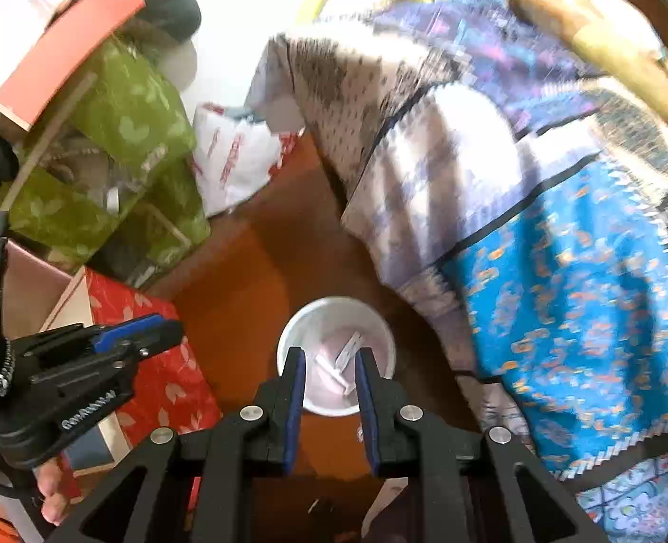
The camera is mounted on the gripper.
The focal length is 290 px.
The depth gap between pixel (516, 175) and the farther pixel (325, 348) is 41.6 cm.
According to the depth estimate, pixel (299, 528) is 48.0 cm from the camera.
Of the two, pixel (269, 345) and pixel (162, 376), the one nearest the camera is pixel (162, 376).
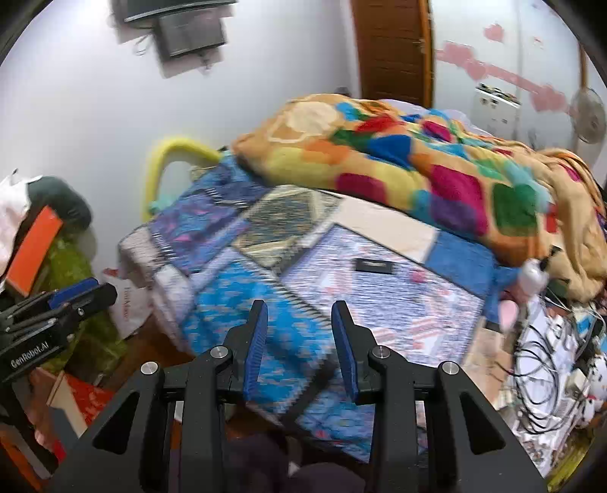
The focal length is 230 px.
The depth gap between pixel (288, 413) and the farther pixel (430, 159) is 14.0 cm.
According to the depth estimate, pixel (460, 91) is 121.5 cm from the camera.
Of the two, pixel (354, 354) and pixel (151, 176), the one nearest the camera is pixel (354, 354).
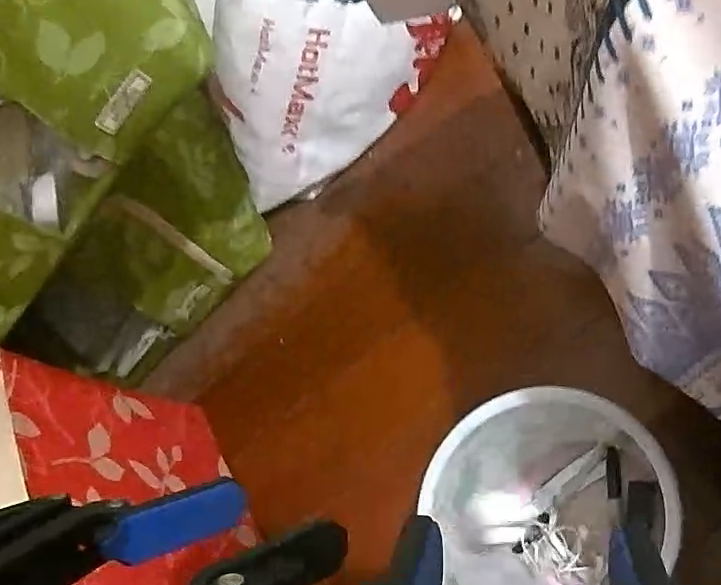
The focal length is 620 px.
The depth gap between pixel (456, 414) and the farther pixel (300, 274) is 17.6 cm.
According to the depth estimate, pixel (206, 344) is 87.1 cm from the camera.
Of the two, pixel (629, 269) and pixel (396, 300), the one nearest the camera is pixel (629, 269).
